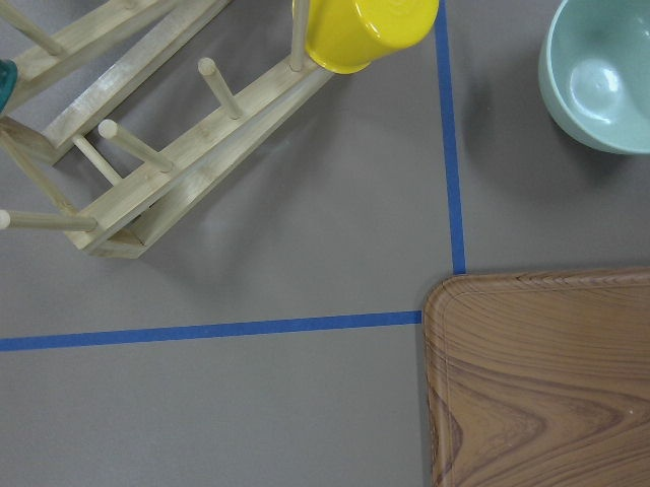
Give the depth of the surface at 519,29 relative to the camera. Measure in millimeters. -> 385 mm.
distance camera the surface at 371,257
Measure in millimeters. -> 376 mm.
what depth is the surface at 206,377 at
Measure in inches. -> 14.6 in.
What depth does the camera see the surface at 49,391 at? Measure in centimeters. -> 37.1 cm.
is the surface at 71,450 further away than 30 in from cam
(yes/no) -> No.
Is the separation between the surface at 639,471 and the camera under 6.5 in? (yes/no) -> No.
